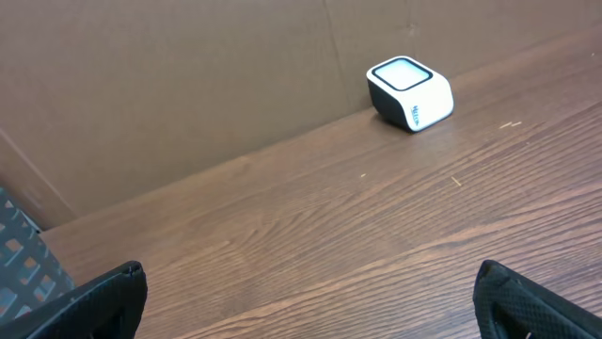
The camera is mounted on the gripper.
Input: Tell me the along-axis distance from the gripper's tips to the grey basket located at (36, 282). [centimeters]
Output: 12.9 cm more.
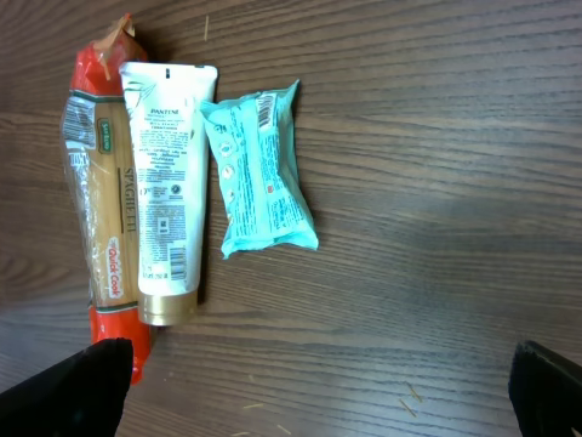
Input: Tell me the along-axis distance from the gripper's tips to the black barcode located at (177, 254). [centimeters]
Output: 20.4 cm more.
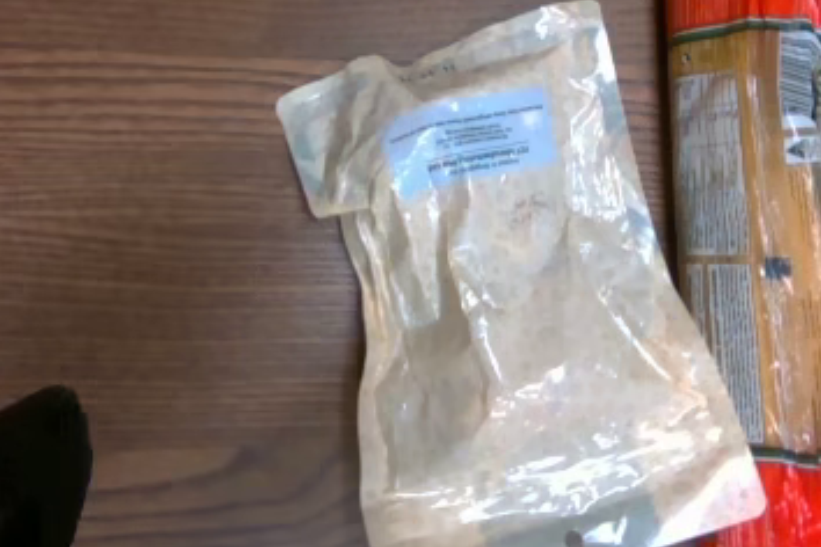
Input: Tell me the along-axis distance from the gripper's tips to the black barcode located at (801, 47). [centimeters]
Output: 22.9 cm more.
